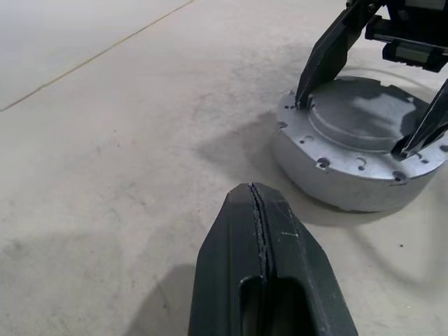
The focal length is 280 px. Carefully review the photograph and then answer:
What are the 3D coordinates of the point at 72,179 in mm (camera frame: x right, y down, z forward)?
(-88, 6, 160)

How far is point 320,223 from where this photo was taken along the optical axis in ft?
0.468

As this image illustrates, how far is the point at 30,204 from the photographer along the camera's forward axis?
148mm

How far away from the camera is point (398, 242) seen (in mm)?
135

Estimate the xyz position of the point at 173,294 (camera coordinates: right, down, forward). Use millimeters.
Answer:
(-20, 52, 113)

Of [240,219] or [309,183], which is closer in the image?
[240,219]

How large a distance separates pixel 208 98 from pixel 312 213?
12.2cm

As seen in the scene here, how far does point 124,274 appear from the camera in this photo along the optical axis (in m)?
0.119

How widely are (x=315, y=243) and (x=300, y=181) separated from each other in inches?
3.42

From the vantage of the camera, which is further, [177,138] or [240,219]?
[177,138]

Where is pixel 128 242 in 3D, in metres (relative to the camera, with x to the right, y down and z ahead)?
(-0.044, 0.035, 0.130)

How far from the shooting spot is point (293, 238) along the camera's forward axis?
0.211ft

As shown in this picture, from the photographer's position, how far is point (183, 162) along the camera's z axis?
0.169 m

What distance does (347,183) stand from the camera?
13.3 centimetres

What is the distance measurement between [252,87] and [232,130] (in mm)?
61

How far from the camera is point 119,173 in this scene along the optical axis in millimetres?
162

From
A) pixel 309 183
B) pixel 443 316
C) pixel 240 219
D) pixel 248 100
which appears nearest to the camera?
pixel 240 219

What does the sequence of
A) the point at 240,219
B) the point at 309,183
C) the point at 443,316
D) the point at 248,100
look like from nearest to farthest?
1. the point at 240,219
2. the point at 443,316
3. the point at 309,183
4. the point at 248,100

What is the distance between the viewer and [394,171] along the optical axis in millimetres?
130

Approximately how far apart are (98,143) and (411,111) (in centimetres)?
19.0

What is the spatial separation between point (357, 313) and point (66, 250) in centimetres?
12.9

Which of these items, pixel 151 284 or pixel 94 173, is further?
pixel 94 173

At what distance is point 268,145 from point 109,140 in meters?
0.106
